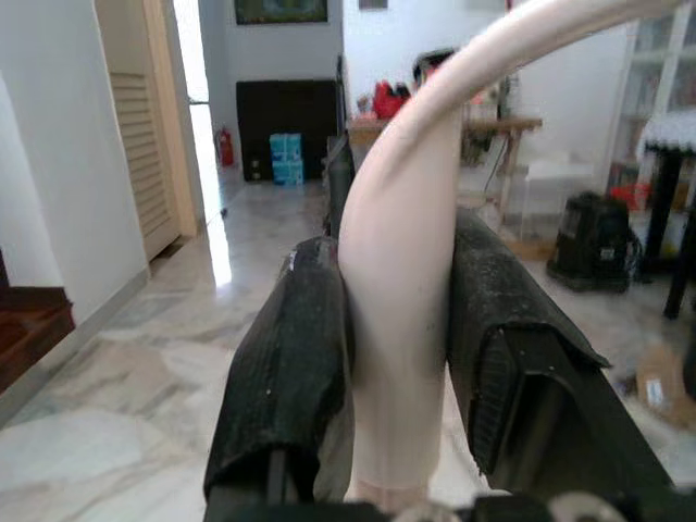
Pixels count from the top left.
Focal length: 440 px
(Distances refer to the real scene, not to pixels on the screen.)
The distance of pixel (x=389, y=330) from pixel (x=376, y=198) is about 2.3 cm.
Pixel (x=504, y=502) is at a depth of 7.2 cm.
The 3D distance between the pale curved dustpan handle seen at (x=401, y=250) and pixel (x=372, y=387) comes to 2.9 cm.
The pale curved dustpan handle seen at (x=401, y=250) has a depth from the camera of 6.9 cm.
